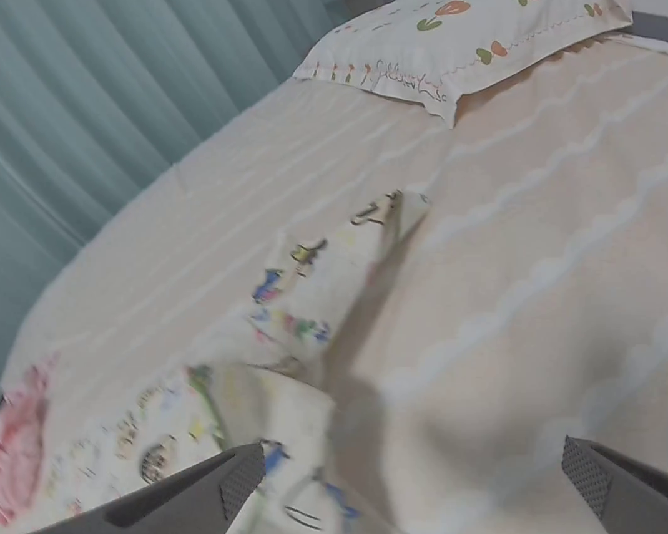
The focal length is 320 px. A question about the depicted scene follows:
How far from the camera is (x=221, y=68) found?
48.38 inches

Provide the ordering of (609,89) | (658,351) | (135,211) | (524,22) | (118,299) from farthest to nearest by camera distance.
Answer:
(135,211)
(118,299)
(524,22)
(609,89)
(658,351)

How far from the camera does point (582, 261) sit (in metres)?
0.157

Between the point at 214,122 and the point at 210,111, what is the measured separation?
0.169 ft

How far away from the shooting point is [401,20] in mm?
507

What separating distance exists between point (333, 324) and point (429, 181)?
0.538 ft

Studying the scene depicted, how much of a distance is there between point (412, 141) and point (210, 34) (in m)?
1.274

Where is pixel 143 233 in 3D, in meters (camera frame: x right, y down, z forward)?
(-0.426, -0.076, 0.687)

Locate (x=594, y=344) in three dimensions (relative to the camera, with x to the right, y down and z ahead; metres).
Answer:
(0.130, 0.039, 0.126)

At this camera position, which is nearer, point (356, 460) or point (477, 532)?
point (477, 532)

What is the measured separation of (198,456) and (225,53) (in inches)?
57.31

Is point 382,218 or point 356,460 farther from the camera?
point 382,218

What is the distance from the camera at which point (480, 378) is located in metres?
0.151

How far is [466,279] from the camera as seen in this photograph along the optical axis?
7.61 inches

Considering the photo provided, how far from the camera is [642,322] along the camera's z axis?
11.6 cm

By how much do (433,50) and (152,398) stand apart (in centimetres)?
47.6

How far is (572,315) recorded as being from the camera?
0.465ft

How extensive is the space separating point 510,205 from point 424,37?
10.97 inches

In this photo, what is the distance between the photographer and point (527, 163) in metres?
0.233

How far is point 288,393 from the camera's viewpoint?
0.151 metres

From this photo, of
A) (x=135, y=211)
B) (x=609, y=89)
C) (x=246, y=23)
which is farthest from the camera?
(x=246, y=23)

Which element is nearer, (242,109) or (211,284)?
(211,284)

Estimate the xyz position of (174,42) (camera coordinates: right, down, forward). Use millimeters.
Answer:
(-668, -880, 1109)
